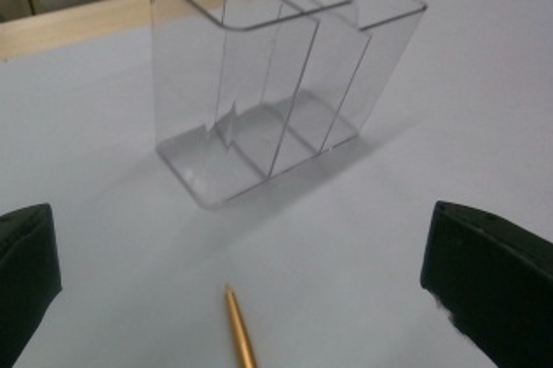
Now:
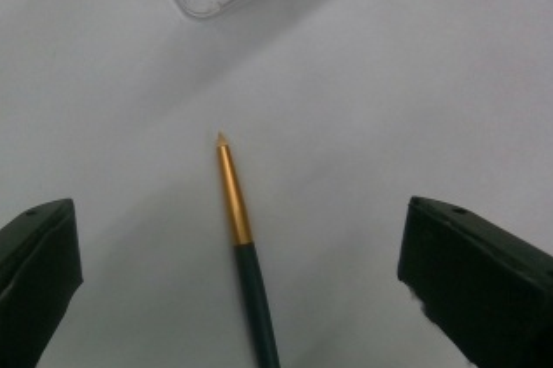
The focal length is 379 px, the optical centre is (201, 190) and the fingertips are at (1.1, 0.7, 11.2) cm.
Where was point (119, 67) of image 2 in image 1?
[149, 239]
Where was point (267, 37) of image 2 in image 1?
[260, 220]
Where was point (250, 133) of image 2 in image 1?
[251, 286]
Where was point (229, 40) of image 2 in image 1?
[232, 222]
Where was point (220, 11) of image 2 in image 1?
[225, 204]
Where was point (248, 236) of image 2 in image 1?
out of view
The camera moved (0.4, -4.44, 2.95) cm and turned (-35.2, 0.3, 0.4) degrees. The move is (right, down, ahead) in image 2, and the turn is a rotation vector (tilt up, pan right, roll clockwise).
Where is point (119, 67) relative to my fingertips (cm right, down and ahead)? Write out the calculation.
Same point in image 1: (149, 239)
Lens distortion: small
Without the rotation = (149, 239) rotated by (35.2, -0.3, -0.4) degrees = (140, -10)
Parallax in y = -10 - 67 = -77 px
Pixels from centre = -10 - 190 = -200 px
Depth = (focal length * move down - pixels from centre * move ahead) / parallax = (379 * (-4.44) - (-200) * 2.95) / (-77) = (-1682.76 - (-590)) / (-77) = -1092.76 / (-77) = 14.2 cm
Right of the camera = (x - centre x) * depth / focal length = (119 - 201) * 14.2 / 379 = -3.1 cm
Down from the camera = (y - centre y) * depth / focal length = (67 - 190) * 14.2 / 379 = -4.6 cm
Offset = (right, down, depth) - fingertips = (-3.1, -4.6, 14.2) - (1.1, 0.7, 11.2) = (-4.2, -5.3, 3.0) cm
If I closed now, would that point be between the fingertips? no
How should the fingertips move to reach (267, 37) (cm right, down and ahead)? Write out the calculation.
Same point in image 1: (260, 220)
Lens distortion: small
Without the rotation = (260, 220) rotated by (35.2, -0.3, -0.4) degrees = (266, -35)
Parallax in y = -35 - 37 = -72 px
Pixels from centre = -35 - 190 = -225 px
Depth = (focal length * move down - pixels from centre * move ahead) / parallax = (379 * (-4.44) - (-225) * 2.95) / (-72) = (-1682.76 - (-663.75)) / (-72) = -1019.01 / (-72) = 14.2 cm
Right of the camera = (x - centre x) * depth / focal length = (267 - 201) * 14.2 / 379 = 2.5 cm
Down from the camera = (y - centre y) * depth / focal length = (37 - 190) * 14.2 / 379 = -5.7 cm
Offset = (right, down, depth) - fingertips = (2.5, -5.7, 14.2) - (1.1, 0.7, 11.2) = (1.4, -6.4, 3.0) cm
If I closed now, would that point be between the fingertips? no
